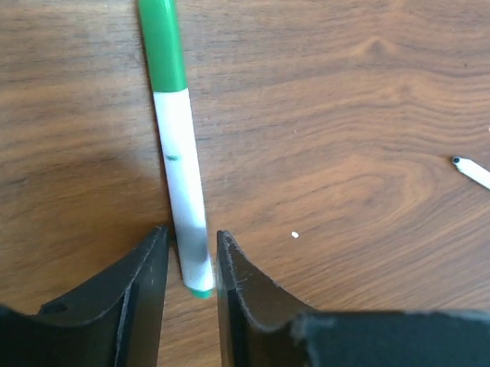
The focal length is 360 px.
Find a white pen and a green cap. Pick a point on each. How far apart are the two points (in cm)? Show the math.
White pen: pixel (469, 167), depth ≈ 23.3 cm
Green cap: pixel (160, 27), depth ≈ 11.4 cm
Gap across the image ≈ 18.9 cm
Depth gap = 23.3 - 11.4 = 11.9 cm
Total distance = √(gap across the image² + depth gap²) = √(18.9² + 11.9²) = 22.3 cm
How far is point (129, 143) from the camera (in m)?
0.132
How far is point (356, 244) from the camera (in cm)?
21.5
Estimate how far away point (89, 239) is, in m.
0.138
